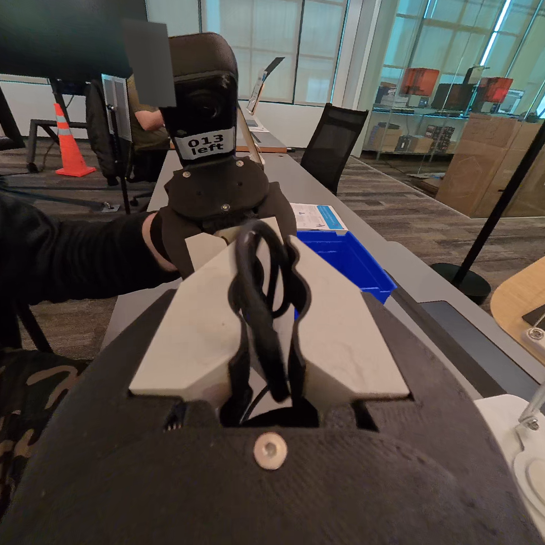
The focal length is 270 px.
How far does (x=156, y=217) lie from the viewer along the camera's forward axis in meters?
0.299

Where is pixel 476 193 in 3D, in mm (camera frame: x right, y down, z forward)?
(2138, -841, 2858)

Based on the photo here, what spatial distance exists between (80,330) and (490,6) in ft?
22.031

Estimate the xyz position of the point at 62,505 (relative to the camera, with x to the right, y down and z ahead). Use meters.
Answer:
(-0.034, 0.037, 0.044)

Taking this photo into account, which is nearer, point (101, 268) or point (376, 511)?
point (376, 511)

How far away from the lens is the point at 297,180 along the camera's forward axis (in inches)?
52.51

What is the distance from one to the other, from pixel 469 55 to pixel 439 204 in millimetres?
3242

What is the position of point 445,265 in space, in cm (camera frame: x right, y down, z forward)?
(123.6, -5.2, 196.5)

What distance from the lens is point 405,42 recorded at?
420.5 cm

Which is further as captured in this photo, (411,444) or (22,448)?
(22,448)

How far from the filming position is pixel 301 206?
104.8 centimetres

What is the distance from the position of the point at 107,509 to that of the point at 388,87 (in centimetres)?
583.8

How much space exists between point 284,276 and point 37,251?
34.7cm

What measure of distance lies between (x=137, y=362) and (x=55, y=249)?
0.352 m

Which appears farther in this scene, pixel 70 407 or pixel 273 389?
pixel 273 389

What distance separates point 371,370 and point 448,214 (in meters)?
3.600

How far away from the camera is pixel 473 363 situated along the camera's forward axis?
48.0cm

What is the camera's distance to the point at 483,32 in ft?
13.977

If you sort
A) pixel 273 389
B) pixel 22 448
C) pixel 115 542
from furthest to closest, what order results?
pixel 22 448, pixel 273 389, pixel 115 542

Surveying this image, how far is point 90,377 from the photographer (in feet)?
0.217

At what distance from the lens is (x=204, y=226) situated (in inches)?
7.23

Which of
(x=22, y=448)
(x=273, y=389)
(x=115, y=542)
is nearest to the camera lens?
(x=115, y=542)

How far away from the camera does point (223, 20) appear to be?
384.7 centimetres
